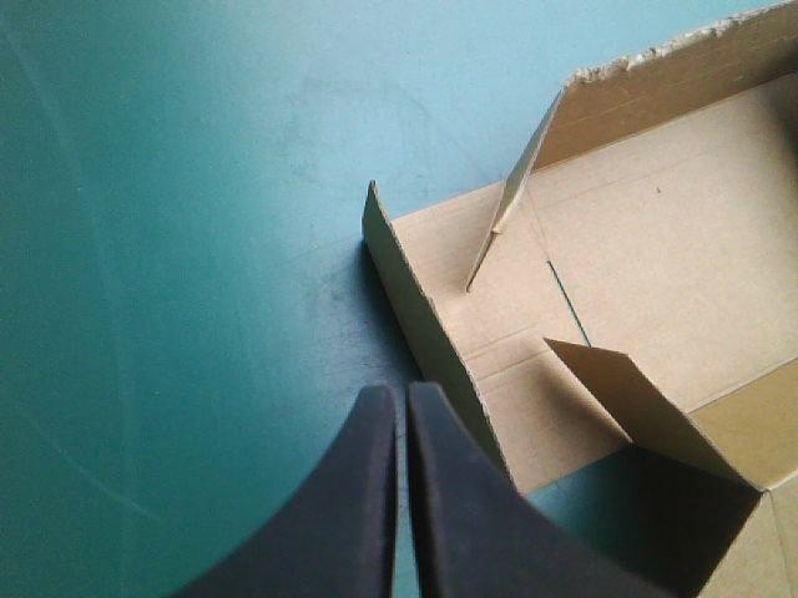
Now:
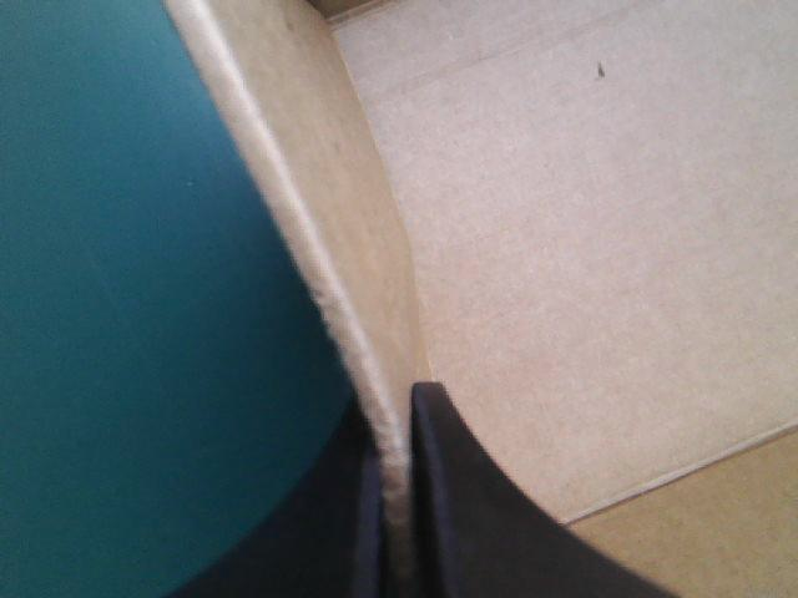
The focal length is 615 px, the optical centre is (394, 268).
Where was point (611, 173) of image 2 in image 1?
[631, 203]
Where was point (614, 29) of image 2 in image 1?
[633, 141]
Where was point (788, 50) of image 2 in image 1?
[717, 165]
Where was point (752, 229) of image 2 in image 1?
[703, 244]
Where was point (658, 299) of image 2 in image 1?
[655, 270]
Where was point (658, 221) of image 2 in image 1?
[654, 230]
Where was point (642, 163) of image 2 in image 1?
[646, 202]
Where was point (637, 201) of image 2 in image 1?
[644, 218]
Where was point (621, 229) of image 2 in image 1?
[635, 231]
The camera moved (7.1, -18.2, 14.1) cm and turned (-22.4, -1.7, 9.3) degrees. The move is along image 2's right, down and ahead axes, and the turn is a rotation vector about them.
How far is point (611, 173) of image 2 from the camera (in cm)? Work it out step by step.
Same point in image 1: (631, 203)
Lens distortion: small
Corrected for the turn = (631, 203) rotated by (22.4, 1.7, -9.3) degrees = (651, -115)
Parallax in y = -115 - 173 = -288 px
Pixels from centre = -115 - 268 = -383 px
Depth = (focal length × move down - pixels from centre × move ahead) / parallax = (615 × (-18.2) - (-383) × 14.1) / (-288) = (-11193 - (-5400.3)) / (-288) = -5792.7 / (-288) = 20.1 cm
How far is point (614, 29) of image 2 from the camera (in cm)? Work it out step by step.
Same point in image 1: (633, 141)
Lens distortion: small
Corrected for the turn = (633, 141) rotated by (22.4, 1.7, -9.3) degrees = (653, -202)
Parallax in y = -202 - 29 = -231 px
Pixels from centre = -202 - 268 = -470 px
Depth = (focal length × move down - pixels from centre × move ahead) / parallax = (615 × (-18.2) - (-470) × 14.1) / (-231) = (-11193 - (-6627)) / (-231) = -4566 / (-231) = 19.8 cm
